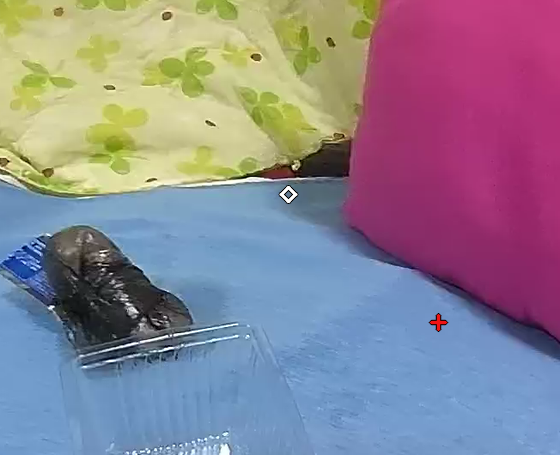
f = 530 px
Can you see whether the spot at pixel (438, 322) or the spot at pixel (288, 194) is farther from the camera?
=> spot at pixel (288, 194)
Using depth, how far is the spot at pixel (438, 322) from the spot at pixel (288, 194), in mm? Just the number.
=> 353
